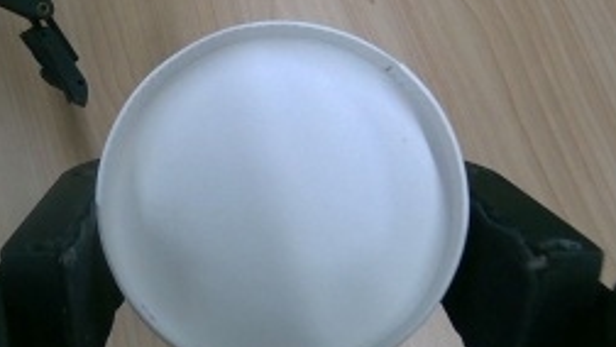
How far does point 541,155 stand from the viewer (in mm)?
327

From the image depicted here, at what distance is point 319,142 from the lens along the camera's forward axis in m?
0.082

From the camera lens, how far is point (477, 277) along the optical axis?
0.086m

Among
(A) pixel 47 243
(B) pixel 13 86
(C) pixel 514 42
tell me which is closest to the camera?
(A) pixel 47 243

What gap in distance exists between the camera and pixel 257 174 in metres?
0.081

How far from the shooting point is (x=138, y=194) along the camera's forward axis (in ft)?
0.257

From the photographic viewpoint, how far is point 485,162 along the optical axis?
32.3 cm

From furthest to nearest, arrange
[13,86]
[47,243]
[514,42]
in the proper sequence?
[514,42]
[13,86]
[47,243]

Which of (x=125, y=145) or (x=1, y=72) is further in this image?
(x=1, y=72)

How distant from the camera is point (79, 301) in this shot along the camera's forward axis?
7.0 centimetres

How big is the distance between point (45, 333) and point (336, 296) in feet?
0.134

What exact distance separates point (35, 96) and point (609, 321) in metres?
0.322

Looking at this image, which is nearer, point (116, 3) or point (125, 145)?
point (125, 145)

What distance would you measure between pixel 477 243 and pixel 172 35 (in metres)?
0.280

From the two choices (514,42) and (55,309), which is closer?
(55,309)

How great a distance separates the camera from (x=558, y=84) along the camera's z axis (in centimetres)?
33.6

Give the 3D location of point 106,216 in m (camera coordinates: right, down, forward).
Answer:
(-0.030, 0.006, 0.076)

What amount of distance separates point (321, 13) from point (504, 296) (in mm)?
281

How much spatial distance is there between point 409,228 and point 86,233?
47 mm

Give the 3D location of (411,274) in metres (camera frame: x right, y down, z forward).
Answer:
(0.015, 0.015, 0.081)

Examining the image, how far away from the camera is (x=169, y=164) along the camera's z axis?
3.13 inches

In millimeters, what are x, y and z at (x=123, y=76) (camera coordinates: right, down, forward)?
(-114, -60, 316)
